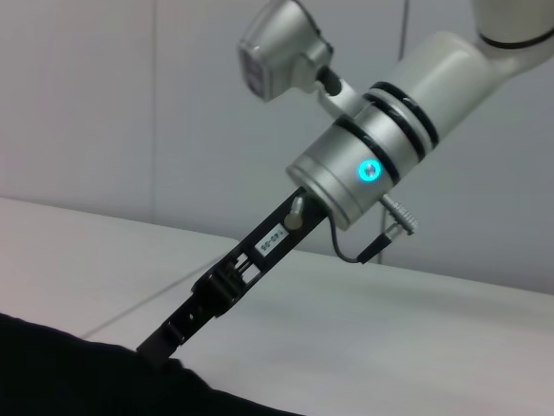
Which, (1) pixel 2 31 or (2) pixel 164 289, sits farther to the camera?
(1) pixel 2 31

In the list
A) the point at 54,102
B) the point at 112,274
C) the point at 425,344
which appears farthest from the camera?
the point at 54,102

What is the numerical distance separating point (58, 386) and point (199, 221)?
50.0 cm

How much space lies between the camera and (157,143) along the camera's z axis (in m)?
0.930

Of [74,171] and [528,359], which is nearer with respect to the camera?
[528,359]

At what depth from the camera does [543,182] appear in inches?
30.34

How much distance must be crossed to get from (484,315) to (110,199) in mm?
618

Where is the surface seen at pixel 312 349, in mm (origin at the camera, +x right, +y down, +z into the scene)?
(34, 135, 557)

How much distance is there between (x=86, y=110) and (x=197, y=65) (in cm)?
21.4

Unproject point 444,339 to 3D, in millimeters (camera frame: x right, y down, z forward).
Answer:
(170, 134, 600)

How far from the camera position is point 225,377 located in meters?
0.493

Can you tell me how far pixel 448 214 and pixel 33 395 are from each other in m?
0.581

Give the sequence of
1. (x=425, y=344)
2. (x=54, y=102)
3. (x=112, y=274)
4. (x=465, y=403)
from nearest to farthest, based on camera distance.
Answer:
1. (x=465, y=403)
2. (x=425, y=344)
3. (x=112, y=274)
4. (x=54, y=102)

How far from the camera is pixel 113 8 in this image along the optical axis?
0.903 meters

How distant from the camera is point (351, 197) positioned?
0.432 meters

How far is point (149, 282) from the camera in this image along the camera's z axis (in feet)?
2.278

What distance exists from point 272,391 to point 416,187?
1.435 ft

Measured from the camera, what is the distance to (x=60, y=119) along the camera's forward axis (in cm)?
97.5

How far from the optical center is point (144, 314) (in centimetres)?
60.5

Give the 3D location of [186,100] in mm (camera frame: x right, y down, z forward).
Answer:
(-141, -169, 899)

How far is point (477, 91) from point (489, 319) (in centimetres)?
31.3

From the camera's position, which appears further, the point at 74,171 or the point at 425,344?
the point at 74,171

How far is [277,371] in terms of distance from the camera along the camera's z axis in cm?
50.9
